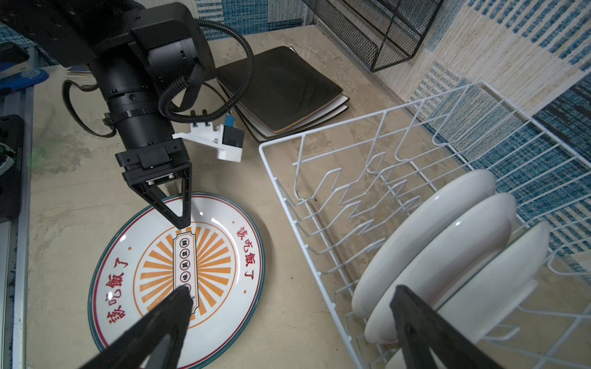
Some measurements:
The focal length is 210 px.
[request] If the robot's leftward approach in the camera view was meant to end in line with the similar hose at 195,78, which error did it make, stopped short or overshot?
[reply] stopped short
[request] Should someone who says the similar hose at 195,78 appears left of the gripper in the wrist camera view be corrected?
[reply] no
